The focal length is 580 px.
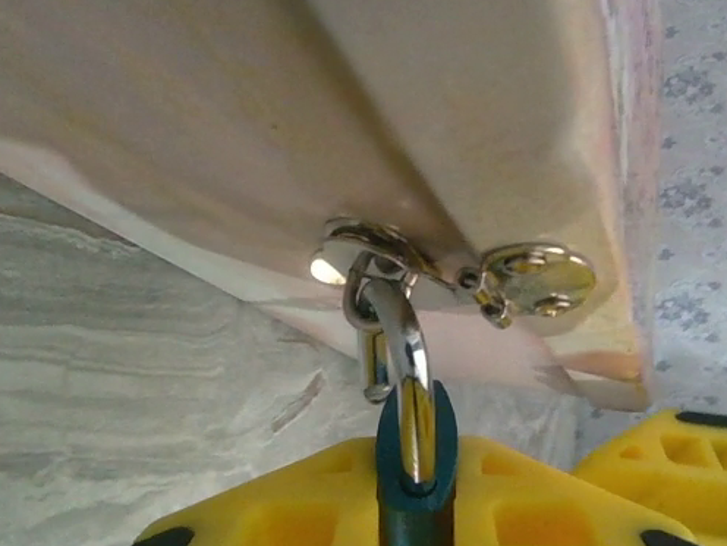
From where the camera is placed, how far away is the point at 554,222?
2.74 inches

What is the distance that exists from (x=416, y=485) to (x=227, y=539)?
24mm

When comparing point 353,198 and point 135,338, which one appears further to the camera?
point 135,338

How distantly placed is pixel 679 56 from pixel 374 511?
634 mm

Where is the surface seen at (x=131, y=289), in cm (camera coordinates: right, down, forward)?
(-4.3, 0.3, 11.0)

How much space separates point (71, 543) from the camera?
0.333 ft

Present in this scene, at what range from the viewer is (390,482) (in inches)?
3.02

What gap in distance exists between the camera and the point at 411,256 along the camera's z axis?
83mm

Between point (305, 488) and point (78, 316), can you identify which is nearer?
point (305, 488)

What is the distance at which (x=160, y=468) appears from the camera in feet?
0.386

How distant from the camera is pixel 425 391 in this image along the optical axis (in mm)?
78

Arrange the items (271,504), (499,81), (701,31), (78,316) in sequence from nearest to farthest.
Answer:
1. (499,81)
2. (271,504)
3. (78,316)
4. (701,31)

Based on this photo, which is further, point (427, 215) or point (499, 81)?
point (427, 215)

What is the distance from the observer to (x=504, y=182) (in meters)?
0.065

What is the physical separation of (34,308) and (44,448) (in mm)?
23

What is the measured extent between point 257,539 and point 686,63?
2.094ft

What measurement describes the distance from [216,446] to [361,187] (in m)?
0.083

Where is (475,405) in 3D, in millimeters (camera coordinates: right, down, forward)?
(57, 67, 292)

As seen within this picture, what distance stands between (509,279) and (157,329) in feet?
0.233

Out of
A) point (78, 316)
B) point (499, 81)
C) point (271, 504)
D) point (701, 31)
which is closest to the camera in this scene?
point (499, 81)

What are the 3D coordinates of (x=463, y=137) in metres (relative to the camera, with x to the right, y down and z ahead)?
(0.011, -0.014, 0.059)

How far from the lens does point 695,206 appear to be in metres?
0.550

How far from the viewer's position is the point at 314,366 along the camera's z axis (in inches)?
6.48
